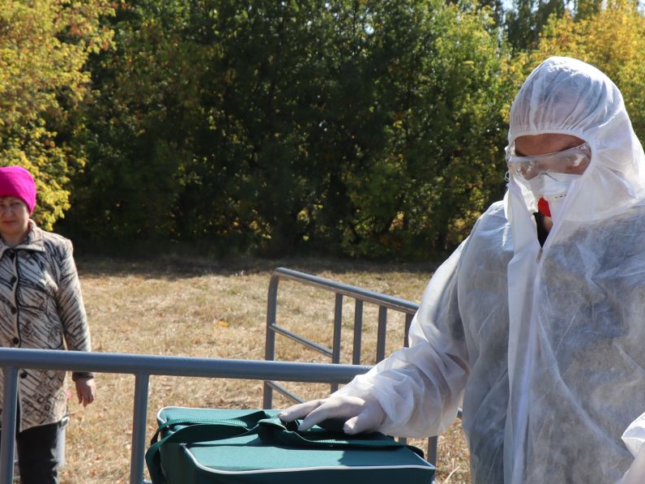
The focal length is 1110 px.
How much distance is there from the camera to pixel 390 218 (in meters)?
23.9

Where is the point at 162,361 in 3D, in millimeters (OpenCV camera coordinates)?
(-369, 277, 2534)

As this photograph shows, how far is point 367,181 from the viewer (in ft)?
77.4

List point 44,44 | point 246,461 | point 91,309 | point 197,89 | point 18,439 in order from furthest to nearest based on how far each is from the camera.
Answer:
point 197,89, point 44,44, point 91,309, point 18,439, point 246,461

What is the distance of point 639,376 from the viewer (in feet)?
7.38

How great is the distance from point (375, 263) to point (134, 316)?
31.0 feet

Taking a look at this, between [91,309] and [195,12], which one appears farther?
[195,12]

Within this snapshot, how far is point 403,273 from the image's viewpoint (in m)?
21.4

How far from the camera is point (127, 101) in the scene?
2353cm

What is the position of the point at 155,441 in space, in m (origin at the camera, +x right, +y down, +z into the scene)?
(-0.37, 0.44, 2.39)

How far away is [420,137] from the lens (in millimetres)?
23879

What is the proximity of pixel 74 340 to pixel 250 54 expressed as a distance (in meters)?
18.7

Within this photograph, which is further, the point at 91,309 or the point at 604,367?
the point at 91,309

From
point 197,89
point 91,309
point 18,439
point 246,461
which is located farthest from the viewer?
point 197,89

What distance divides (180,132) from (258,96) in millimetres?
1831

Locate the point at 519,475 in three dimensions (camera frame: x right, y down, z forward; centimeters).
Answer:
(41, 49, 229)

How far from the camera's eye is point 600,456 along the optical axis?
7.25ft

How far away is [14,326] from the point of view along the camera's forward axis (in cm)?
502

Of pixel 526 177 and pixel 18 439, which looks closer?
pixel 526 177

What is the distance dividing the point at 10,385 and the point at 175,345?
9724mm

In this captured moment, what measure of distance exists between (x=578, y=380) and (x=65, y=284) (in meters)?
3.41

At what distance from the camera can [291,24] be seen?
23.3m

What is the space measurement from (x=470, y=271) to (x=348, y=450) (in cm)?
59
